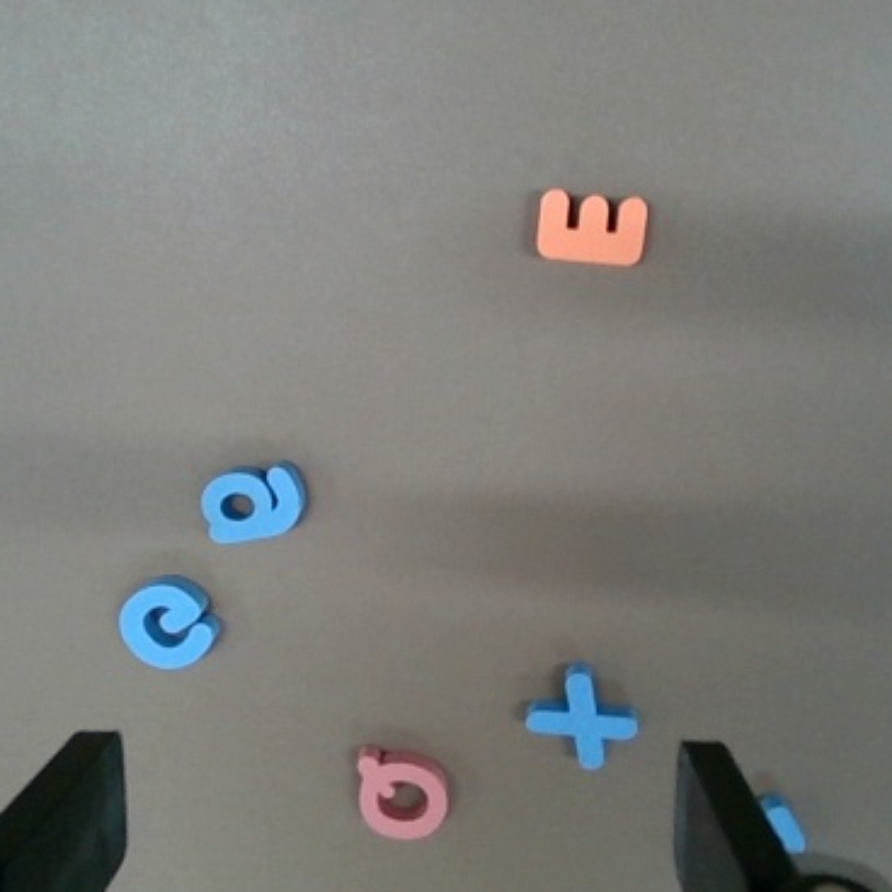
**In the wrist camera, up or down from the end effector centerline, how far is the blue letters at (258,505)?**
2.4 cm up.

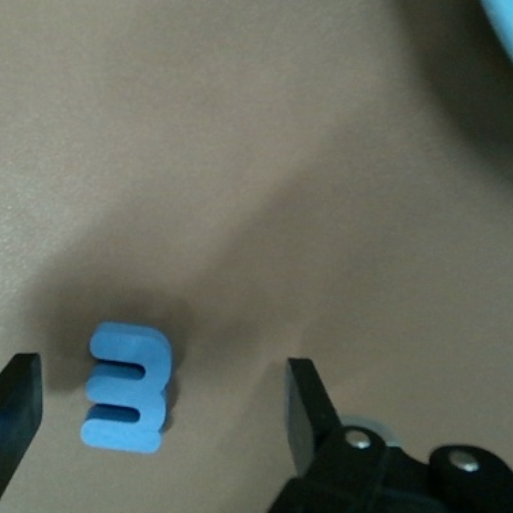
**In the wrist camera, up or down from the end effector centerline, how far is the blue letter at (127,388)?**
0.7 cm up.

